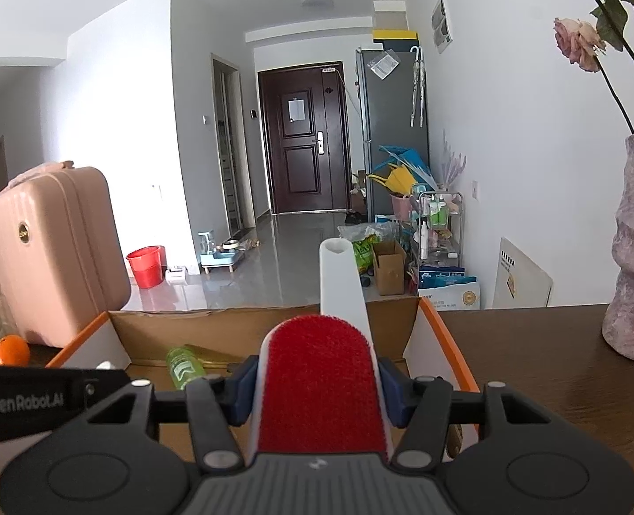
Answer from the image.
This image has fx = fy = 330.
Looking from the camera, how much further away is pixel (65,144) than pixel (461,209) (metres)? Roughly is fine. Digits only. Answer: 0.8
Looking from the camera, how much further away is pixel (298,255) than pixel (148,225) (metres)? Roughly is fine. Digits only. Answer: 0.4
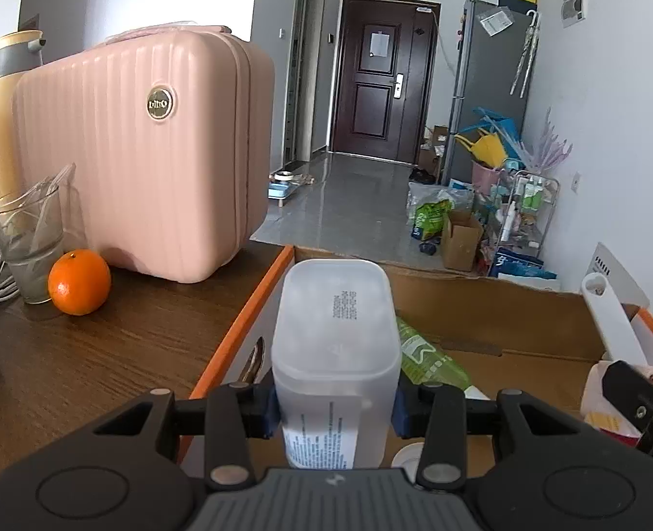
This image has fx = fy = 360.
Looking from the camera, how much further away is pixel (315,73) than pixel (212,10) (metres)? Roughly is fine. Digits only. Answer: 1.4
